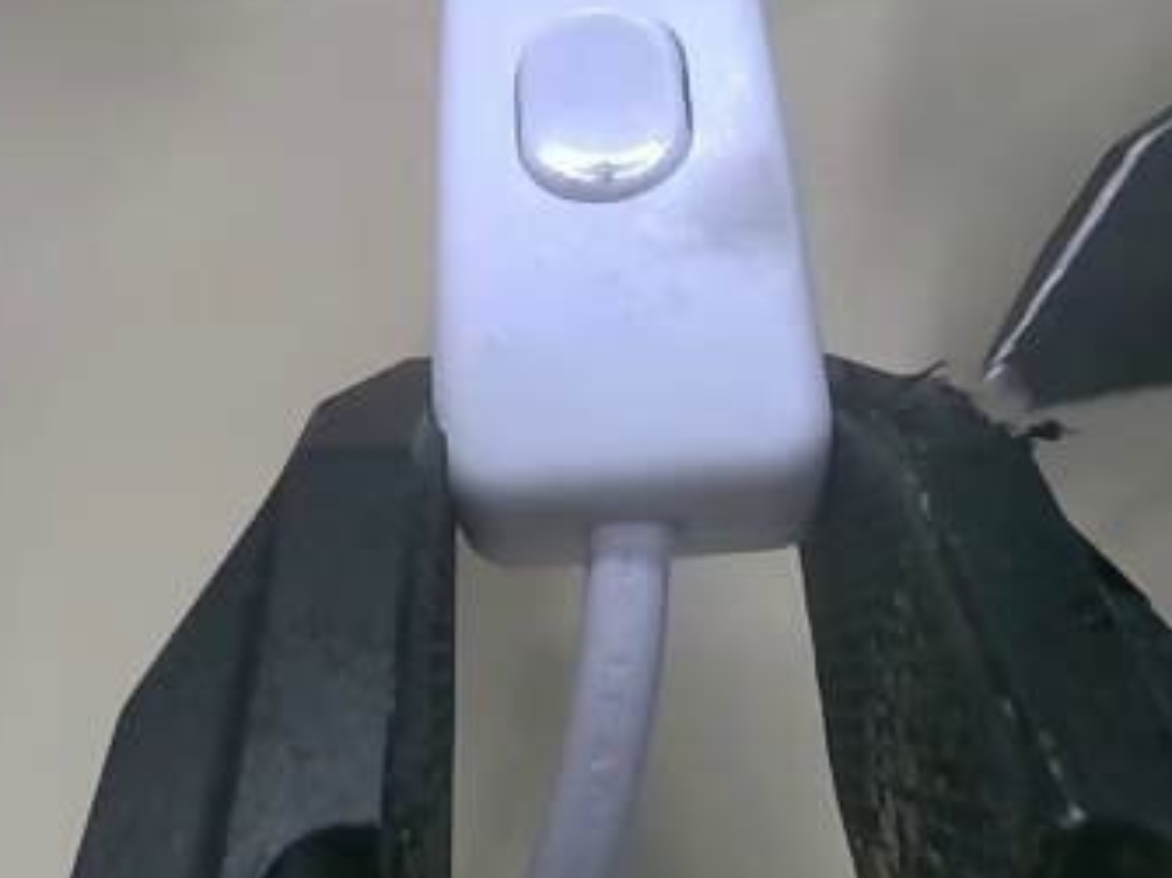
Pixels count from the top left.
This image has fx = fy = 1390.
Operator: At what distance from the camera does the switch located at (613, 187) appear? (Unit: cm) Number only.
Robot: 8.8
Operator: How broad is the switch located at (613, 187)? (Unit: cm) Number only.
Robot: 1.1
